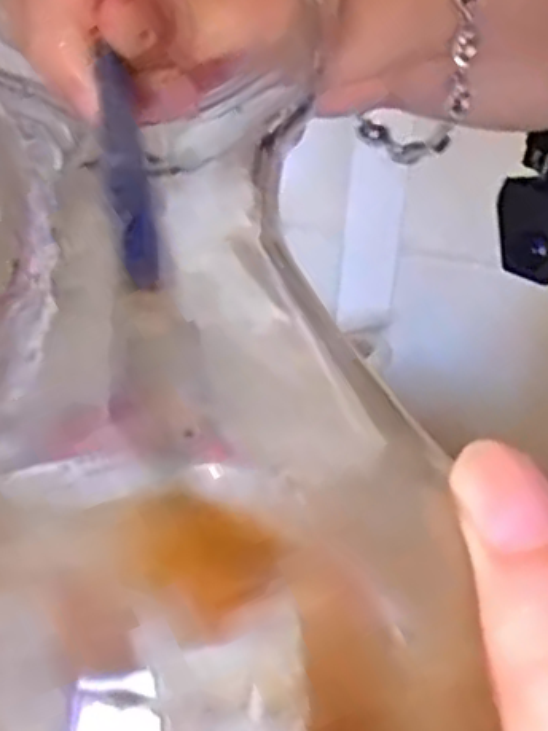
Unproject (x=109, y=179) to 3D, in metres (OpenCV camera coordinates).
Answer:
(-0.024, -0.028, 0.139)

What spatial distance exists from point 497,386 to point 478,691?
0.941 metres

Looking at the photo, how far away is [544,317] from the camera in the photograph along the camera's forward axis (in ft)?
3.353

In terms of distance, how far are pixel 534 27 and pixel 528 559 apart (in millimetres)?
242

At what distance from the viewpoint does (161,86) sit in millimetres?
183

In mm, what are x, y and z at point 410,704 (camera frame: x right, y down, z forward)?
(19, 46, 131)

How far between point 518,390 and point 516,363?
3.2 centimetres

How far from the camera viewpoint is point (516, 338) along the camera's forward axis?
1.028 m

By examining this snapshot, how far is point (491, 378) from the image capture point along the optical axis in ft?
3.423

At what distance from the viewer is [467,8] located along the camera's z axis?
0.222m

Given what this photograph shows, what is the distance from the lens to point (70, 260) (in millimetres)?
143

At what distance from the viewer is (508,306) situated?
101.3 cm

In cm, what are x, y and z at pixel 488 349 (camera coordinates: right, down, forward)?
(23.2, -1.7, 103.0)

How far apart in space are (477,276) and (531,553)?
917 millimetres

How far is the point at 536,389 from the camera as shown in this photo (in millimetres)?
1049

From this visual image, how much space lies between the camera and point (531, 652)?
8.8 cm
